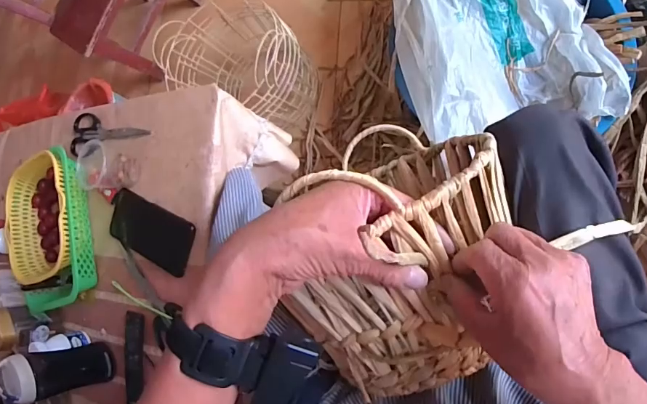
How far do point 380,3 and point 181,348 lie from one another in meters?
0.91

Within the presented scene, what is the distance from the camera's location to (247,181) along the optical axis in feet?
1.89

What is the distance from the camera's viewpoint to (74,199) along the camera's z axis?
61.3cm

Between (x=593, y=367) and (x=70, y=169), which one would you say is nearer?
(x=593, y=367)

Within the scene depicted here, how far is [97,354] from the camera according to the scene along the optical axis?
58.7 centimetres

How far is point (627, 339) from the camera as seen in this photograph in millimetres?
332

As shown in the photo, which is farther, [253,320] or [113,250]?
[113,250]

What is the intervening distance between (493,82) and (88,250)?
71.2cm

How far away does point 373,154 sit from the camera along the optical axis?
90.0 centimetres

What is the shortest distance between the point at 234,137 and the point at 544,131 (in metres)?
0.40

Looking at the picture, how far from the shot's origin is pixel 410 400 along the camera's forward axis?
0.40 m

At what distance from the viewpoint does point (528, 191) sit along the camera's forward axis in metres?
0.39

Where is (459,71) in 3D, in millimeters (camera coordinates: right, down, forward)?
(203, -199, 636)

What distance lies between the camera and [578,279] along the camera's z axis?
0.874 ft

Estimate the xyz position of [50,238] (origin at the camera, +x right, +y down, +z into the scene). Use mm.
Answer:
(-482, 62, 675)

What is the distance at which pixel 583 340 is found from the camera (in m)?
0.25

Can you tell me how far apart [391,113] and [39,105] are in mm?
975

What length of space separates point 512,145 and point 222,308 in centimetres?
30.3

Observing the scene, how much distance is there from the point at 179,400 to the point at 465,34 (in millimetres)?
669

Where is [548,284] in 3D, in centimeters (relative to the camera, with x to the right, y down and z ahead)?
(14.3, 5.3, 25.6)
